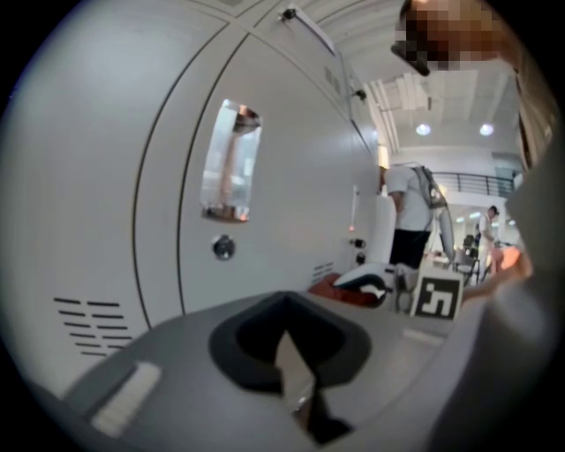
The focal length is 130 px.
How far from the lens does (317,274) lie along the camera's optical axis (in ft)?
0.694

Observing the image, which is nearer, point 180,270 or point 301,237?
point 180,270

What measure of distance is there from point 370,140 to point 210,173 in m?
0.564

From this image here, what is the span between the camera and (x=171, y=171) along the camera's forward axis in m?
0.072

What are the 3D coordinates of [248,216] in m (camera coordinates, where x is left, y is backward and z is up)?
(0.032, -0.118, 0.009)

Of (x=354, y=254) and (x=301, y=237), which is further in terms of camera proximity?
(x=354, y=254)

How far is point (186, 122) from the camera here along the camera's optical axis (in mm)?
71

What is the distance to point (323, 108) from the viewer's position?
18.4 centimetres

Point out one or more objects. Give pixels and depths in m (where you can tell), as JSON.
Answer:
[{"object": "person", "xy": [411, 221]}, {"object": "cloth", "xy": [328, 287], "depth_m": 0.183}]

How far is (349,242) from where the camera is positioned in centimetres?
29.8

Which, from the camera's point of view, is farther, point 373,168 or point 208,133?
point 373,168

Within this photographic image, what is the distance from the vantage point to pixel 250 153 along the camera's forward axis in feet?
0.364

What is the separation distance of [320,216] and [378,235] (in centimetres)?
45.9

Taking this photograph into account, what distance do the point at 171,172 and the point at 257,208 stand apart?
76mm

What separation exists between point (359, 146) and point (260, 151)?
34.6 centimetres

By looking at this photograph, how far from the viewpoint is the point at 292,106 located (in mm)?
137

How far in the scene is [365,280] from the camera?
0.197 meters

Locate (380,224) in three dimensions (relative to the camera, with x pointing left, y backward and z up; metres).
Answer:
(-0.408, -0.490, 0.008)
